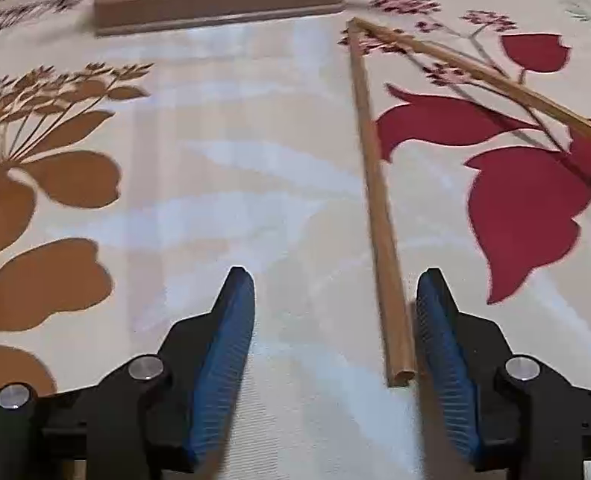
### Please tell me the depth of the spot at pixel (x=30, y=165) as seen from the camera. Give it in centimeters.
17.7

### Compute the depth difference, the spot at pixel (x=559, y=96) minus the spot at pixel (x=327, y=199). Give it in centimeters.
5.6

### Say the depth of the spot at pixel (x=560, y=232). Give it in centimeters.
14.7

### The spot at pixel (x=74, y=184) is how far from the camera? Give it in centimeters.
16.8

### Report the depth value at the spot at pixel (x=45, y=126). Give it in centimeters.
19.9

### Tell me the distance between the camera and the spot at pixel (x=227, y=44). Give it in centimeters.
26.0

